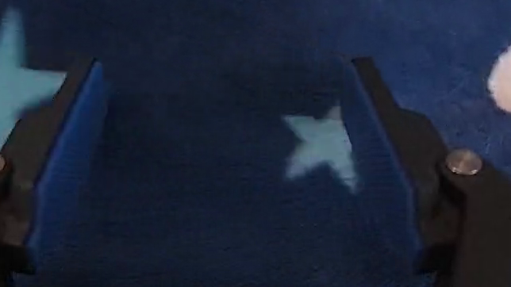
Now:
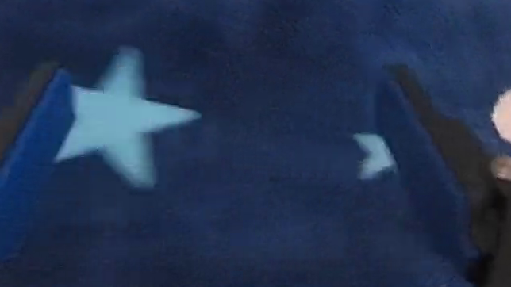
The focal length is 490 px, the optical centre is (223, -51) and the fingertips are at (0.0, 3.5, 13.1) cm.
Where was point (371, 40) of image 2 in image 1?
out of view
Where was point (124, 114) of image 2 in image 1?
[4, 88]
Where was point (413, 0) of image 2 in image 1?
out of view
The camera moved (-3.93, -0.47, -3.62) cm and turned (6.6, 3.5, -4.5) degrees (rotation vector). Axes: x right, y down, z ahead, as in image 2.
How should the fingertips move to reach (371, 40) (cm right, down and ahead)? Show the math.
Match in image 1: out of view, so can't triangulate
Depth ≈ 17.6 cm
Right of the camera ≈ 5.6 cm
Down from the camera ≈ 3.4 cm
From the fingertips = (right, down, depth) − fingertips = (5.6, 3.4, 17.6) − (0.0, 3.5, 13.1) = (5.6, -0.1, 4.5) cm
If I closed now, would that point be between the fingertips? no
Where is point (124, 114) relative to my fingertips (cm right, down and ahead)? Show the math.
Match in image 1: (4, 88)
Lens distortion: too large to triangulate
Depth ≈ 15.1 cm
Right of the camera ≈ -3.2 cm
Down from the camera ≈ 5.4 cm
From the fingertips = (right, down, depth) − fingertips = (-3.2, 5.4, 15.1) − (0.0, 3.5, 13.1) = (-3.2, 1.9, 2.0) cm
If I closed now, would that point be between the fingertips? no
